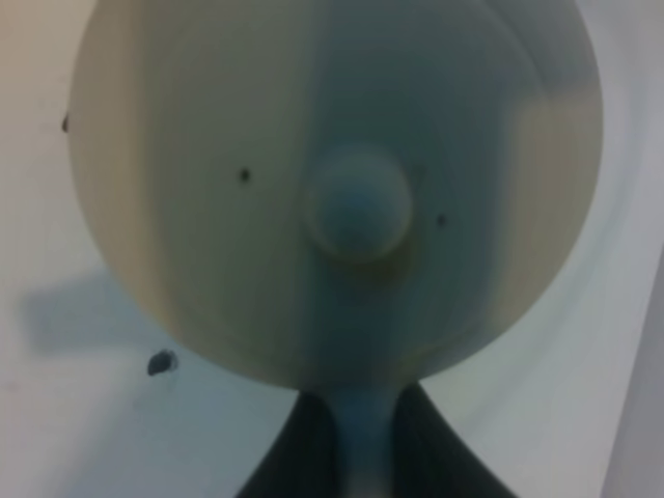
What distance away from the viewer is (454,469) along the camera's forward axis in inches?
3.36

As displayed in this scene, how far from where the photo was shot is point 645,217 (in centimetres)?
31.8

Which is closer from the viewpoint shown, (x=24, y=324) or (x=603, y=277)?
(x=24, y=324)

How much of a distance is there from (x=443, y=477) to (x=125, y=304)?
5.09 inches

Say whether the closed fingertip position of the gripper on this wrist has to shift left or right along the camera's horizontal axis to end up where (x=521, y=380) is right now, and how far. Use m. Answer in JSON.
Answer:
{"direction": "right", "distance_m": 0.089}

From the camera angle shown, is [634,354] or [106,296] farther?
[634,354]

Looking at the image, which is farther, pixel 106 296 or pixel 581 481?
pixel 581 481

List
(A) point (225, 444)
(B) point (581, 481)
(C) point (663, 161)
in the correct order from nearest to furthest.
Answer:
(A) point (225, 444), (C) point (663, 161), (B) point (581, 481)

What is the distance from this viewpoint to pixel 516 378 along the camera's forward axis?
1.001 ft

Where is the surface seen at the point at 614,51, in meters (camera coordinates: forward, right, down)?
(0.263, 0.119, -0.084)

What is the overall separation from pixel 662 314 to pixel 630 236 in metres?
0.077

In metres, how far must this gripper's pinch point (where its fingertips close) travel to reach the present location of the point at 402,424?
0.021

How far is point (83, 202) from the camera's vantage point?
164 millimetres

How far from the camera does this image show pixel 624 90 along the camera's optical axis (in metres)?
0.275

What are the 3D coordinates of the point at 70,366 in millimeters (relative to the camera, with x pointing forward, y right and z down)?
(185, -76, 33)

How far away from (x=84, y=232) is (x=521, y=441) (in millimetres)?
248

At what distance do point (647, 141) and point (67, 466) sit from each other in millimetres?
279

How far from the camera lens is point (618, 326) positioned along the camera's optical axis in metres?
0.339

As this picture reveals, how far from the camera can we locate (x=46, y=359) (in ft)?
0.592

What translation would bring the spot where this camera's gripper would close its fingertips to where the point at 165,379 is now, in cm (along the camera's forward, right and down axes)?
(8.4, -5.8, 1.0)

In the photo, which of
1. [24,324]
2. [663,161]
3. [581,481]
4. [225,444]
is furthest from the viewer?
[581,481]

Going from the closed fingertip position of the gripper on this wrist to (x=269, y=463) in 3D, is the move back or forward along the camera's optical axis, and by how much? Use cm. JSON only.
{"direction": "back", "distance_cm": 3.0}

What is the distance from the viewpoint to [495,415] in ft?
1.006

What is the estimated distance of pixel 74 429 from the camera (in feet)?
0.632

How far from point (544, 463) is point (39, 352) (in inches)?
10.78

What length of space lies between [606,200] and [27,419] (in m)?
0.255

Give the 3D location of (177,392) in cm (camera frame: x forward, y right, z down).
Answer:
(20.8, -5.0, 4.6)
